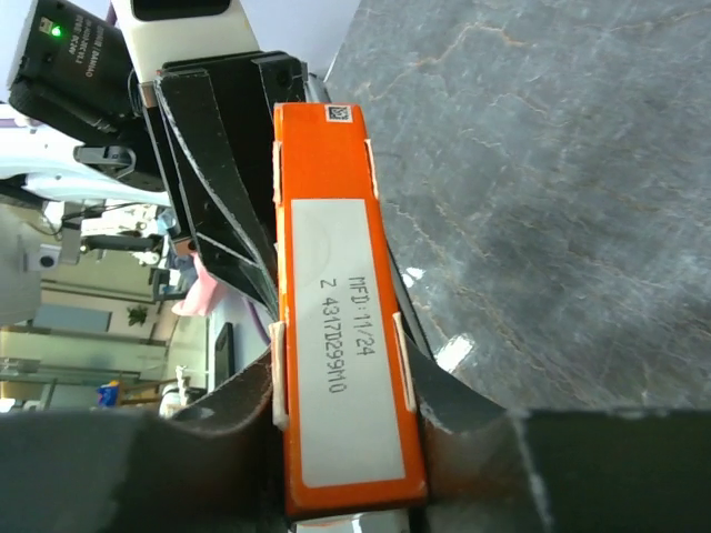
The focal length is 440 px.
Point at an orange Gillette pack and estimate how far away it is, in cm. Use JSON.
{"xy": [344, 394], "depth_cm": 8.0}
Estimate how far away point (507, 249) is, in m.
0.27
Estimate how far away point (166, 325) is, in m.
4.63
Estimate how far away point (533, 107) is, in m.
0.27
